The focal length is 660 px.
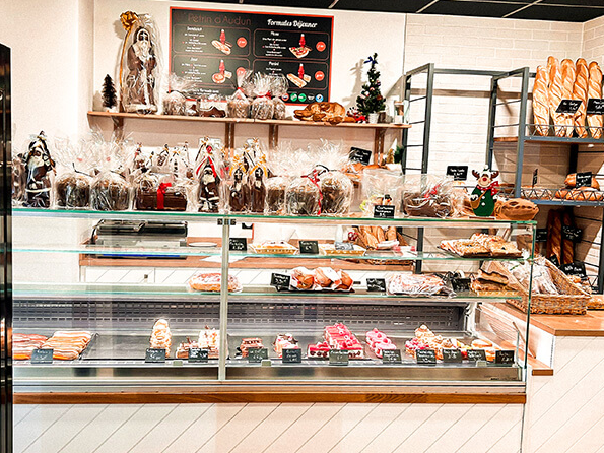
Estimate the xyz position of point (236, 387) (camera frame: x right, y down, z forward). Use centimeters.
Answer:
(-26, 63, 255)

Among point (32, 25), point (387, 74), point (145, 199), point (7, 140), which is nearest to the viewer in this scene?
point (7, 140)

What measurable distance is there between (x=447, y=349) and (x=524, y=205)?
26.9 inches

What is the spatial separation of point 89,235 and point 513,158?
3.71 m

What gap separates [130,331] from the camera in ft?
8.98

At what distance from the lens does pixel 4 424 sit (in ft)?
6.41

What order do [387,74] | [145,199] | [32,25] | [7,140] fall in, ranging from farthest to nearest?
1. [387,74]
2. [32,25]
3. [145,199]
4. [7,140]

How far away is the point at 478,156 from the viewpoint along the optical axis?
5.30m

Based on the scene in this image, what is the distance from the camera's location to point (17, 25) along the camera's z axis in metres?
4.30

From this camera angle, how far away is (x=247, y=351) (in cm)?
262

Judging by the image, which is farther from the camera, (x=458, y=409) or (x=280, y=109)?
(x=280, y=109)

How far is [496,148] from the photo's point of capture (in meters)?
5.22

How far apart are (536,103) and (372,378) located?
3055mm

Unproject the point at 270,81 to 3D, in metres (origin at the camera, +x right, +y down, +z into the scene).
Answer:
(-0.23, -1.04, 4.80)

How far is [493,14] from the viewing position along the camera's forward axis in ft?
16.8

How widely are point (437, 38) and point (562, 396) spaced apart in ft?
10.6

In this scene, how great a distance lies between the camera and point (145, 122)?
4.85 meters

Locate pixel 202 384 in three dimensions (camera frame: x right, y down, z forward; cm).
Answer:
(-39, 62, 254)

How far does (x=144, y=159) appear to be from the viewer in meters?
2.49

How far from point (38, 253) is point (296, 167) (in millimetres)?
1051

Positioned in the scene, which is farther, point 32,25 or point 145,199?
point 32,25

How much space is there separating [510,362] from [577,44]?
3.56 m

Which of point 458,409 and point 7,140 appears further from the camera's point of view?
point 458,409
